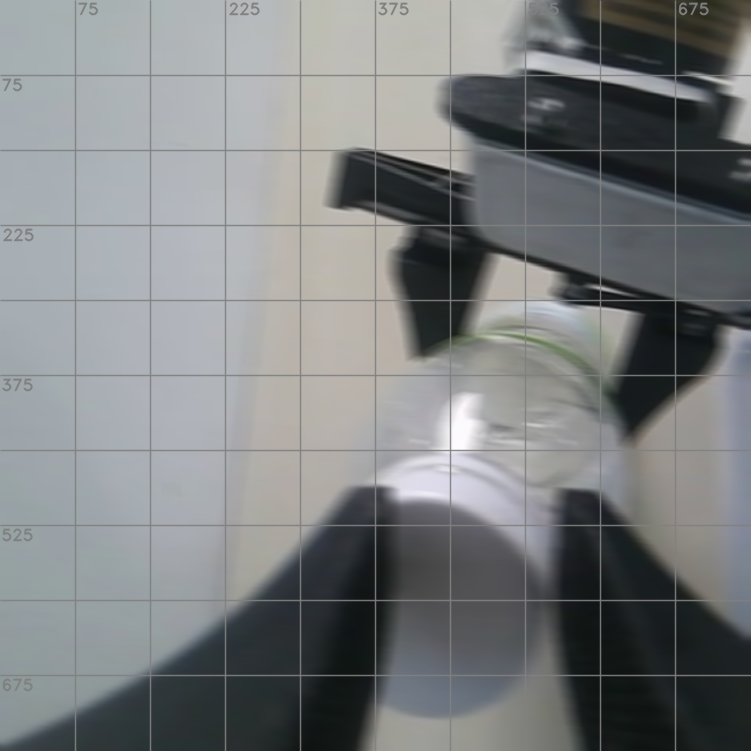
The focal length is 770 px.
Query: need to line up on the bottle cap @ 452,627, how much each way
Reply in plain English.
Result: It needs 0.4 cm left and 0.4 cm down.
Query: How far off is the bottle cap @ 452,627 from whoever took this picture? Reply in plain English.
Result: I'd estimate 10.9 cm.
